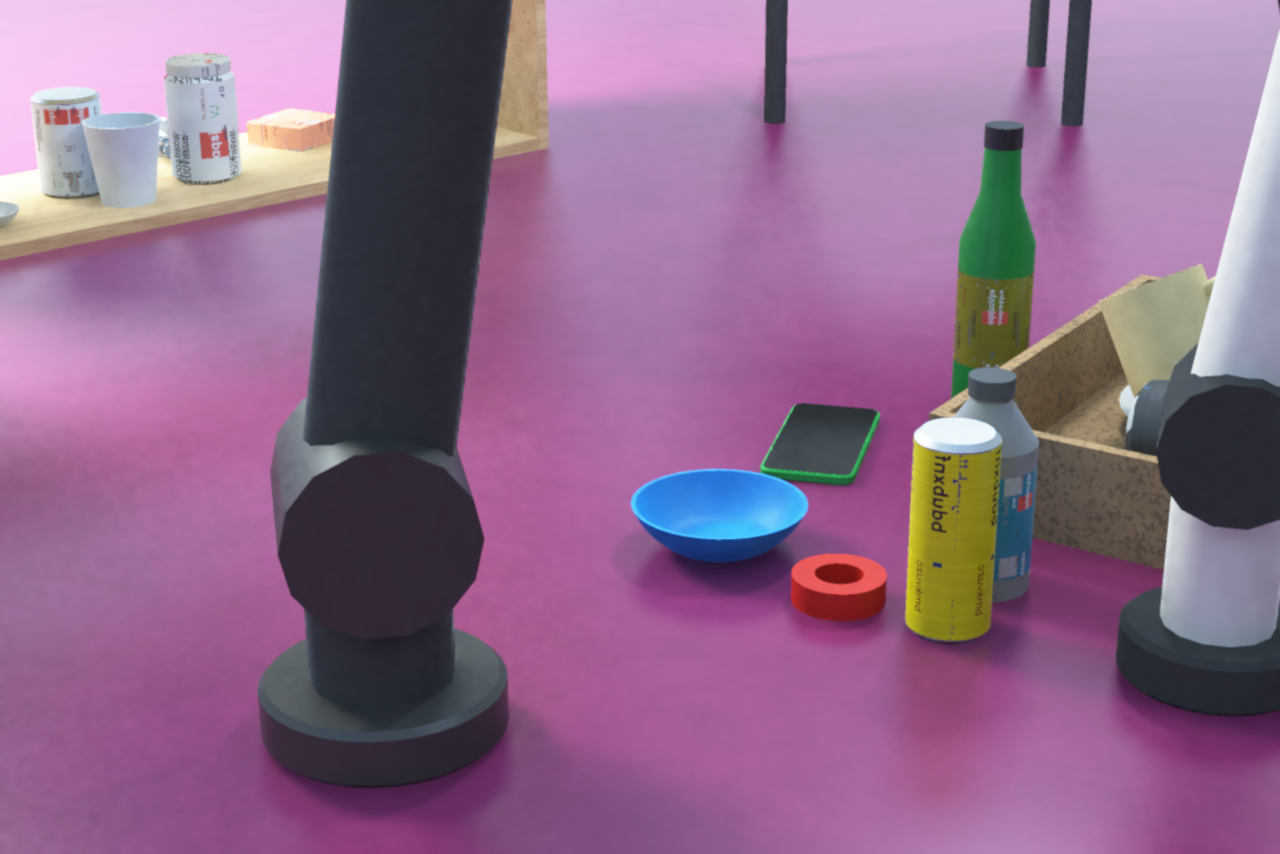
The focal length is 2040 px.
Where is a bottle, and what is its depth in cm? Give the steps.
Location: (994, 263)
Edge pixels: (958, 258), (1034, 263)
Apparent span = sqrt((1034 - 958)**2 + (263 - 258)**2) = 76 px
Real span ~ 5.9 cm
Depth = focal length * real span / apparent span = 2040 * 5.9 / 76 = 158.4 cm
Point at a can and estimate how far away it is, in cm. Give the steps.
Location: (952, 530)
Edge pixels: (948, 644), (958, 418)
Apparent span = sqrt((958 - 948)**2 + (644 - 418)**2) = 226 px
Real span ~ 14.0 cm
Depth = focal length * real span / apparent span = 2040 * 14.0 / 226 = 126.4 cm
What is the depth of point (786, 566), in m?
1.376
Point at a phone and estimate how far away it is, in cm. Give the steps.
Location: (821, 444)
Edge pixels: (775, 439), (867, 448)
Apparent span = sqrt((867 - 775)**2 + (448 - 439)**2) = 92 px
Real span ~ 7.1 cm
Depth = focal length * real span / apparent span = 2040 * 7.1 / 92 = 157.4 cm
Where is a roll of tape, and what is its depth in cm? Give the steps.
Location: (838, 587)
Edge pixels: (791, 587), (885, 587)
Apparent span = 885 - 791 = 94 px
Real span ~ 6.0 cm
Depth = focal length * real span / apparent span = 2040 * 6.0 / 94 = 130.2 cm
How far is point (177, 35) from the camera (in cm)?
323.1
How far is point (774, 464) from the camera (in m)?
1.524
